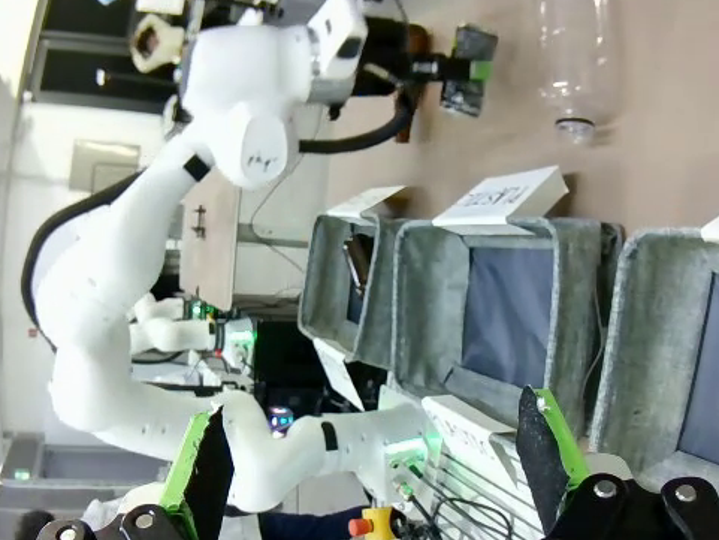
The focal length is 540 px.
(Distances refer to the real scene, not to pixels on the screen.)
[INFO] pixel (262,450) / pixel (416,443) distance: 24 centimeters.
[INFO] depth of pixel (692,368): 36 centimeters.
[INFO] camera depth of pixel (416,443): 83 centimeters.
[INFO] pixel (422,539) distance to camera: 83 centimeters.
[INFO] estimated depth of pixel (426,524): 83 centimeters.
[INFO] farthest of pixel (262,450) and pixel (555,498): Pixel (262,450).
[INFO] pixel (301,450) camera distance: 78 centimeters.
